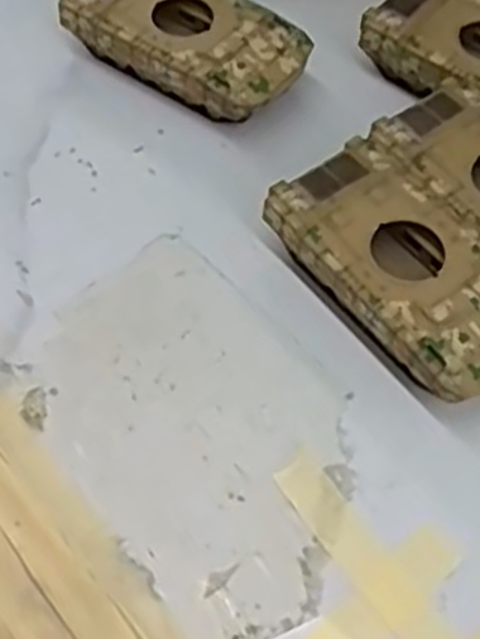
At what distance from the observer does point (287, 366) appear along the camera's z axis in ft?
0.99

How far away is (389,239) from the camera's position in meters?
0.30

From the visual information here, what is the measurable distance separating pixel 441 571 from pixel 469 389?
54 millimetres

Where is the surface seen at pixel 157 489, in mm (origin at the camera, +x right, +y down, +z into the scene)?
(-25, 52, 276)

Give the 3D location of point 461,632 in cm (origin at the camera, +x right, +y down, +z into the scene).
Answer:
(6.2, 8.8, 26.1)

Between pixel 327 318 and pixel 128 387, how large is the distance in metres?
0.07

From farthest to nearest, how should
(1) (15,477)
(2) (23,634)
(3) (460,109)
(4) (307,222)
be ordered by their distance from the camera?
(3) (460,109) → (4) (307,222) → (1) (15,477) → (2) (23,634)

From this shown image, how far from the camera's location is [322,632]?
257 millimetres

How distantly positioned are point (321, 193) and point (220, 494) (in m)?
0.11

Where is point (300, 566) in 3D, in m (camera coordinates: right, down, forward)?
(0.017, 0.072, 0.267)

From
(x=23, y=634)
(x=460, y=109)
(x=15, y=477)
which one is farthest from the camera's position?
(x=460, y=109)

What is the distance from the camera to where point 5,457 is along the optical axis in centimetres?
27.5

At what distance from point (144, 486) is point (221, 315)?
0.07 m

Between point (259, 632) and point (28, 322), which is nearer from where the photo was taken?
point (259, 632)

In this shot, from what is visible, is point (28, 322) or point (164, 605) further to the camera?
point (28, 322)

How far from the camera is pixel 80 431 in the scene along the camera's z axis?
0.29 m

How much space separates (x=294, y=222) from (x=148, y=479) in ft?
0.32

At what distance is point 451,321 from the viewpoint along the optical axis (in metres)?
0.29

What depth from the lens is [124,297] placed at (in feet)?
1.02

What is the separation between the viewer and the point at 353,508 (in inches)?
10.94

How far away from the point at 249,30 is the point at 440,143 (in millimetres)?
88

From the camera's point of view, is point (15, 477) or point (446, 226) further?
point (446, 226)

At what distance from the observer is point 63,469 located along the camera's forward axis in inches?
10.91
